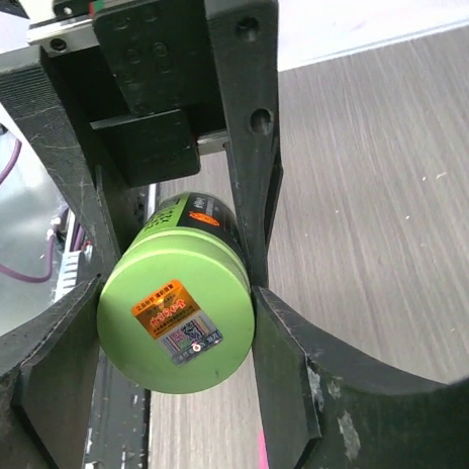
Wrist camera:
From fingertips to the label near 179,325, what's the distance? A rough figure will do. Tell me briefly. From the end effector fingertips to the label near 179,325 it is 0.02m.
